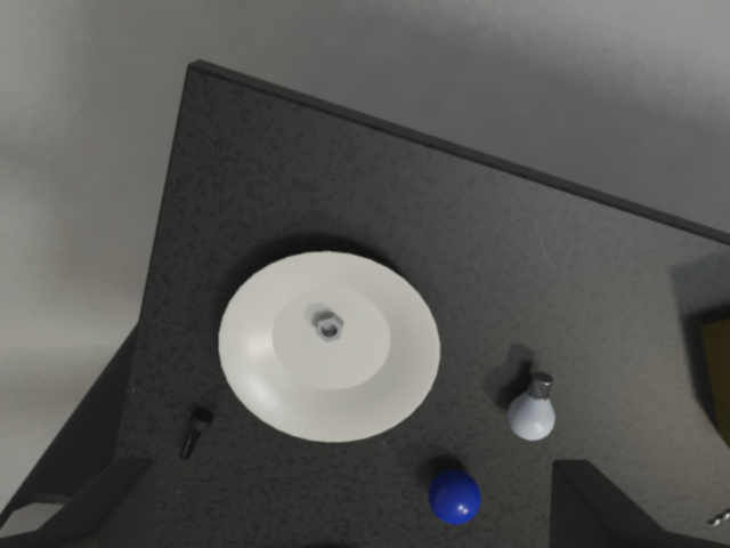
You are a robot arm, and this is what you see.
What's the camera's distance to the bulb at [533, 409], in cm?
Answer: The camera is 41.4 cm from the bulb at [533, 409].
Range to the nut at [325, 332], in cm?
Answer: Depth: 41.3 cm.
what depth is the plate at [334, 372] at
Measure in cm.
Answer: About 43.1 cm.
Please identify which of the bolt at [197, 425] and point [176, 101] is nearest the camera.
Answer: Should be the bolt at [197, 425].
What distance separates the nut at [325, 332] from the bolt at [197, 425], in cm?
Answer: Approximately 11.4 cm.
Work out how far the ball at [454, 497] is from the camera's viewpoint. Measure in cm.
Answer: The ball at [454, 497] sits about 43.7 cm away.
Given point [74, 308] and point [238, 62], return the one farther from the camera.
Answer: Point [74, 308], I'd say.
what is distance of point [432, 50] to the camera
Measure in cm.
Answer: About 120.0 cm from the camera.
